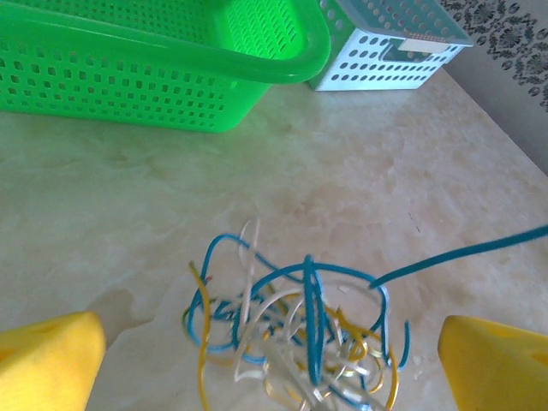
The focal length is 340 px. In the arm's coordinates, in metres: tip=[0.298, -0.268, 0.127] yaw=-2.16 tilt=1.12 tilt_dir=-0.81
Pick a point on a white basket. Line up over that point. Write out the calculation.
White basket: at (390, 44)
Spot straight below the gripper: (184, 383)
Offset right in the image ≈ 0.139 m
Offset up in the image ≈ 0.295 m
Image right, in the arm's axes = (cos(yaw), sin(yaw)) = (cos(-2.16), sin(-2.16)) = (-0.556, -0.831)
Image up, in the arm's axes = (-sin(yaw), cos(yaw)) = (0.831, -0.556)
Move = offset right × image right + offset up × image up = 0.139 × (-0.556, -0.831) + 0.295 × (0.831, -0.556) = (0.168, -0.280) m
New position = tip + move = (0.298, -0.268) + (0.168, -0.280) = (0.466, -0.548) m
Length of the move = √(0.168² + (-0.280)²) = 0.327 m
Lined up already (within 0.02 m)? 0.327 ≥ 0.02, so no
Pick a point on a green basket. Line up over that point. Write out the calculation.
Green basket: at (189, 64)
Spot straight below the gripper: (184, 383)
Offset right in the image ≈ -0.038 m
Offset up in the image ≈ 0.130 m
Image right, in the arm's axes = (cos(yaw), sin(yaw)) = (cos(-2.16), sin(-2.16)) = (-0.556, -0.831)
Image up, in the arm's axes = (-sin(yaw), cos(yaw)) = (0.831, -0.556)
Move = offset right × image right + offset up × image up = -0.038 × (-0.556, -0.831) + 0.130 × (0.831, -0.556) = (0.129, -0.041) m
New position = tip + move = (0.298, -0.268) + (0.129, -0.041) = (0.427, -0.309) m
Length of the move = √(0.129² + (-0.041)²) = 0.135 m
Lined up already (within 0.02 m)? 0.135 ≥ 0.02, so no
